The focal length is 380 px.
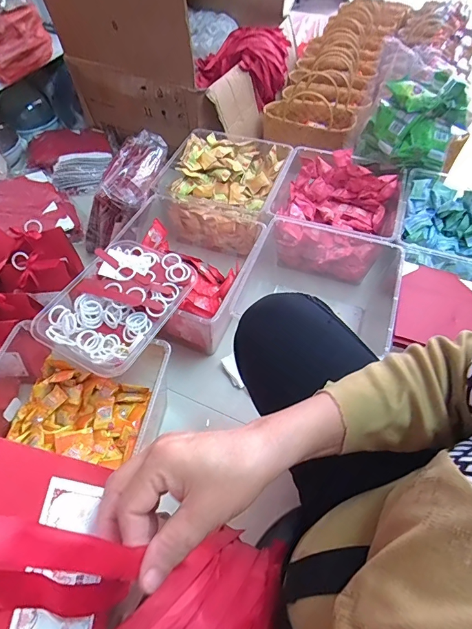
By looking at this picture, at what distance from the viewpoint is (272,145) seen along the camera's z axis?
3.453 feet

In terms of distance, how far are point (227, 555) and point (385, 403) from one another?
0.755 feet

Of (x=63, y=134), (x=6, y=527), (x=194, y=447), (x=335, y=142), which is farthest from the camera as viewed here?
(x=63, y=134)

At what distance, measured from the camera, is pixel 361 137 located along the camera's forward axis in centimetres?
103.5

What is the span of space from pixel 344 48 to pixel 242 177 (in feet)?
2.434

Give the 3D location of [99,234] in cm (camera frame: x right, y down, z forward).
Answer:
(-35.9, -21.1, 100.3)

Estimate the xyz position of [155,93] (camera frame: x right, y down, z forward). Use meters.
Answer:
(-0.246, -0.674, 1.158)

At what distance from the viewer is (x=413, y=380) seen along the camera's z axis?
0.314 m

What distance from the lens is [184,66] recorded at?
1.046 meters

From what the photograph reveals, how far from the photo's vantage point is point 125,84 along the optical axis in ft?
3.831

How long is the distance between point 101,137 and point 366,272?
3.299 ft

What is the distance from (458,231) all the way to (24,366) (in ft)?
3.539

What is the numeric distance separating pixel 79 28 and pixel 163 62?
0.260 m

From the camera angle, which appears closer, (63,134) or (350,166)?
(350,166)

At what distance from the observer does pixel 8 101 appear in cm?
130.7

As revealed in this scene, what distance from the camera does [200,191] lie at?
39.81 inches

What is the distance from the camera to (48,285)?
0.857 m

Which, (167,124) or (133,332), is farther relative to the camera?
(167,124)

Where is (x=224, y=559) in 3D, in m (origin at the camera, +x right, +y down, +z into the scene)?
(-0.012, 0.241, 0.373)

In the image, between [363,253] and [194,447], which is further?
[363,253]

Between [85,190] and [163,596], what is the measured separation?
1.196m

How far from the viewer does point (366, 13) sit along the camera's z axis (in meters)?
1.559

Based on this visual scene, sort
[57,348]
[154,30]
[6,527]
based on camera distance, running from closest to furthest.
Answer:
[6,527]
[57,348]
[154,30]
